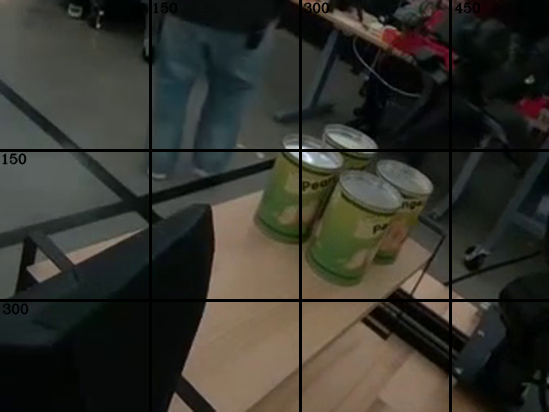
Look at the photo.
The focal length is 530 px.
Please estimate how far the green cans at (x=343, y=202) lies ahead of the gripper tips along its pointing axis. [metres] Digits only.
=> 0.363
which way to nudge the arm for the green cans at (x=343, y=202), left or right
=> left
